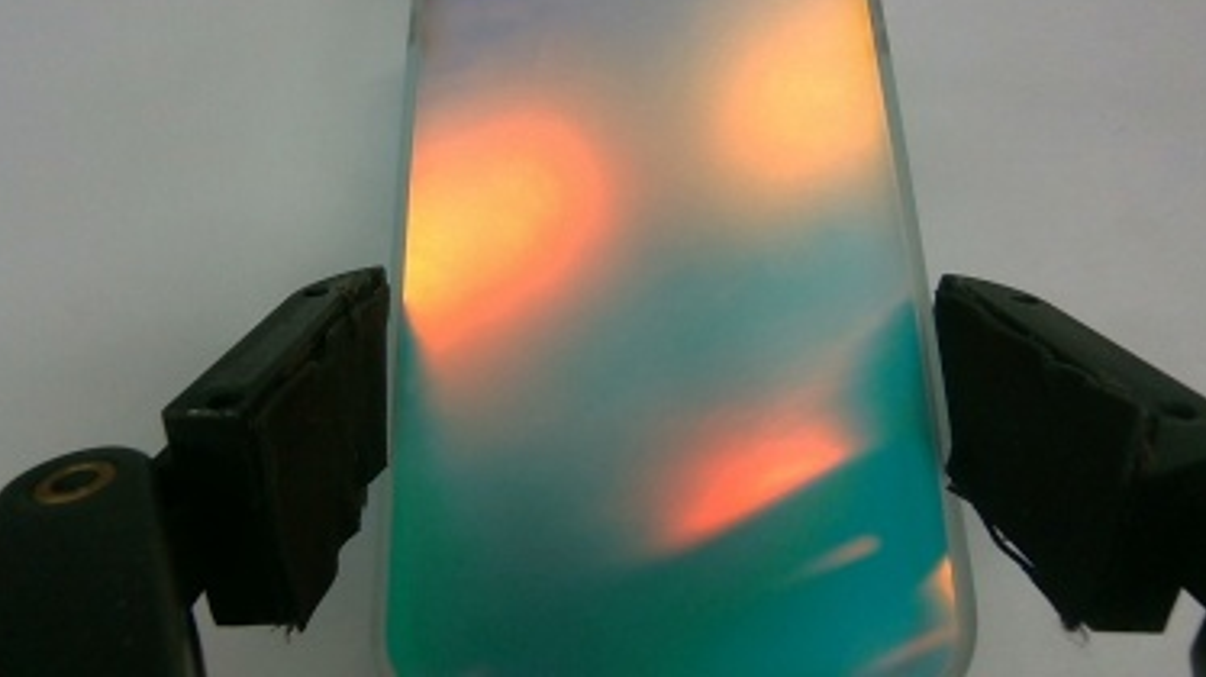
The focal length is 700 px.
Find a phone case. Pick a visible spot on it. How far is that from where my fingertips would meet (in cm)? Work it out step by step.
Where the fingertips would meet: at (652, 337), depth ≈ 11.4 cm
Phone case: at (672, 517), depth ≈ 8.0 cm
Ahead = object depth − fingertip depth = 8.0 − 11.4 = -3.4 cm
Right of the fingertips ≈ -0.1 cm
Down from the fingertips ≈ 1.8 cm
Total distance = √(ahead² + right² + down²) = √((-3.4)² + (-0.1)² + 1.8²) = 3.8 cm
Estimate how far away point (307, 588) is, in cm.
7.3
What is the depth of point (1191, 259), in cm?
14.1
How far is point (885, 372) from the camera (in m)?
0.081
